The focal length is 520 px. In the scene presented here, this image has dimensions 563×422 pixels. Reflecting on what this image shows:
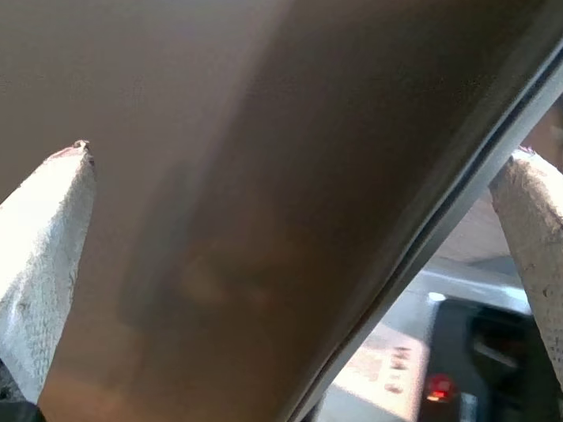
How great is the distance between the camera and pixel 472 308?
0.67 meters

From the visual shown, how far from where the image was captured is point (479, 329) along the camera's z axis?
64.6cm

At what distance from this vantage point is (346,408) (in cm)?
55.9

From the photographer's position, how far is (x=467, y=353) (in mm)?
625

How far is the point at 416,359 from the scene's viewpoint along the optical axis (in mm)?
614

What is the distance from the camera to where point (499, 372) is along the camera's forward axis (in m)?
0.61

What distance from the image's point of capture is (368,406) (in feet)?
1.85

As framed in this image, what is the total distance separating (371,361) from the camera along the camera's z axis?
0.60m
